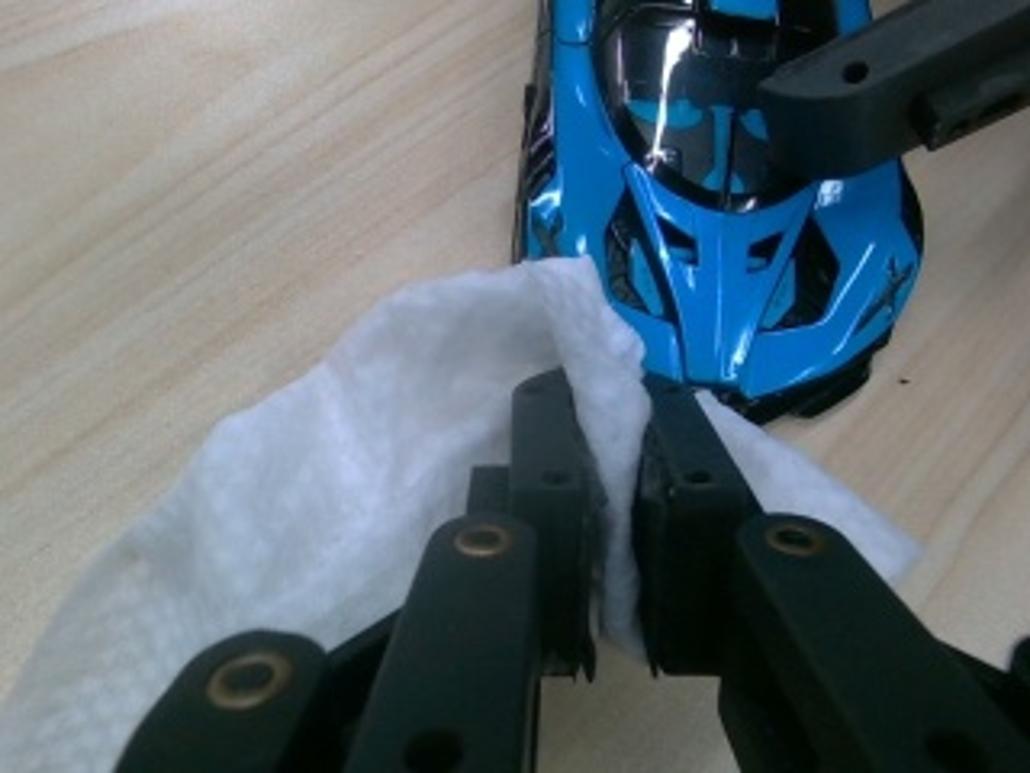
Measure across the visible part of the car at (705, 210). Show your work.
Physical size: about 6.6 cm
Opposite edges: (516, 210), (918, 210)
Apparent size = 918 - 516 = 402 px
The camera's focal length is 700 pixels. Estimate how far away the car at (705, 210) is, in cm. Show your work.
Depth = focal length * physical size / apparent size = 700 * 6.6 / 402 = 11.5 cm
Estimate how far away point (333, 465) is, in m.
0.09
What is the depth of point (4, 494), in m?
0.11
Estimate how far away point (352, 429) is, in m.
0.09
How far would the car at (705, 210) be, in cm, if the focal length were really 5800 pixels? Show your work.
Depth = focal length * physical size / apparent size = 5800 * 6.6 / 402 = 95.2 cm
